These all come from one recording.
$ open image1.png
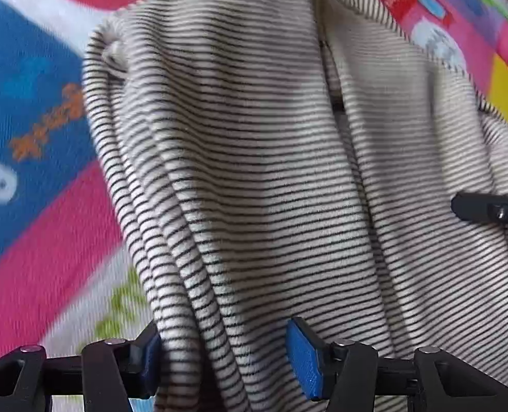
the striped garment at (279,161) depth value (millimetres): 158
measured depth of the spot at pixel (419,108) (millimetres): 210
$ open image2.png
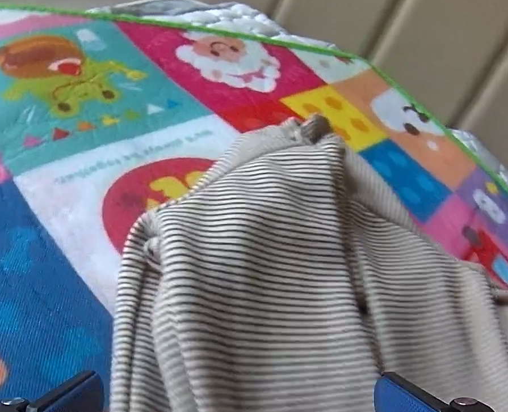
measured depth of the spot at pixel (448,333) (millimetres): 252
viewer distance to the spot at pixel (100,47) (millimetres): 402
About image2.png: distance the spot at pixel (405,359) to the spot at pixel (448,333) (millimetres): 49
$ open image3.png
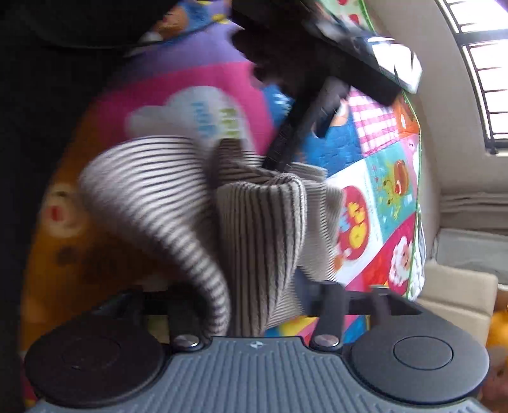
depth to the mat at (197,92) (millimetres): 229
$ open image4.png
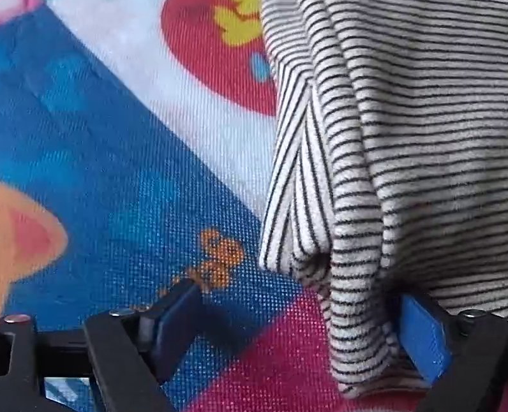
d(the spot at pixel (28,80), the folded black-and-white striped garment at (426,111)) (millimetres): 172
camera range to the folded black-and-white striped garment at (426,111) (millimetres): 155
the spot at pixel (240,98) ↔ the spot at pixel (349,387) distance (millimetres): 133
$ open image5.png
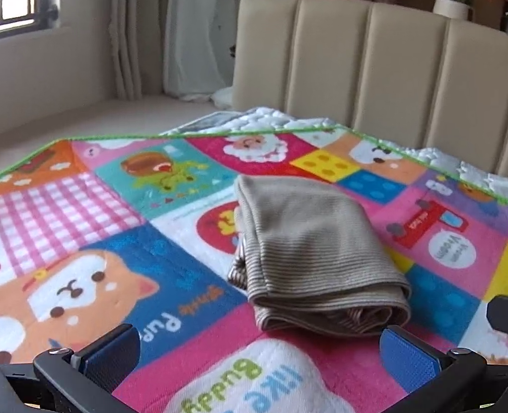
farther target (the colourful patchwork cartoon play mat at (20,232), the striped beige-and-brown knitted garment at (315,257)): colourful patchwork cartoon play mat
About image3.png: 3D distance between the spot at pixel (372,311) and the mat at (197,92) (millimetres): 254
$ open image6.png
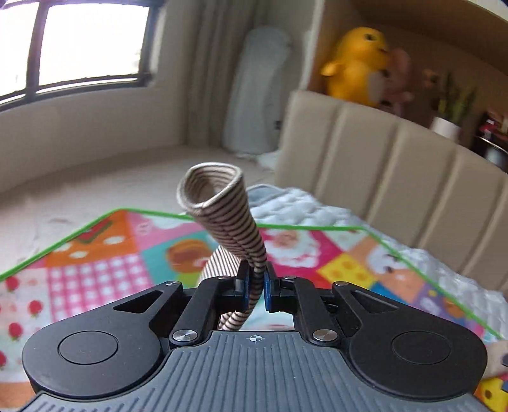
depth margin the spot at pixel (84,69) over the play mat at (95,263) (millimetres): 423
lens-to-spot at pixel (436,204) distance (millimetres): 526
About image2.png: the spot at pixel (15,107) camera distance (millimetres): 298
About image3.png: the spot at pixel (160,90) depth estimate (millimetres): 207
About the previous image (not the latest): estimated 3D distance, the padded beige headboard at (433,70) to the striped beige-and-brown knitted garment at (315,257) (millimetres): 650
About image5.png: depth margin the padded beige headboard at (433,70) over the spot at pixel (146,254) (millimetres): 332
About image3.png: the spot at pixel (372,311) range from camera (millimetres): 70
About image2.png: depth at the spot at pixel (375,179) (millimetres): 332
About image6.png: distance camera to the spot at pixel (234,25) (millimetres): 1115
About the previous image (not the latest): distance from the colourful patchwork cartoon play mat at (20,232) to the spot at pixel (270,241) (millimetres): 342
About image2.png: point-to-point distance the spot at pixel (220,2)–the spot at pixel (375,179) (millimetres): 587
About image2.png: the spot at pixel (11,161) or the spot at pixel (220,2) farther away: spot at pixel (220,2)
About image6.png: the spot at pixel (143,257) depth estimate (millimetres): 396
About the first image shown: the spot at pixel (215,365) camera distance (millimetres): 120
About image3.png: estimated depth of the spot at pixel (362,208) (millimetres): 407
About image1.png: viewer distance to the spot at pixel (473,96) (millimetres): 226
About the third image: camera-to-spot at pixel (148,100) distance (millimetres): 201
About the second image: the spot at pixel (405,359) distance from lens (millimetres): 225
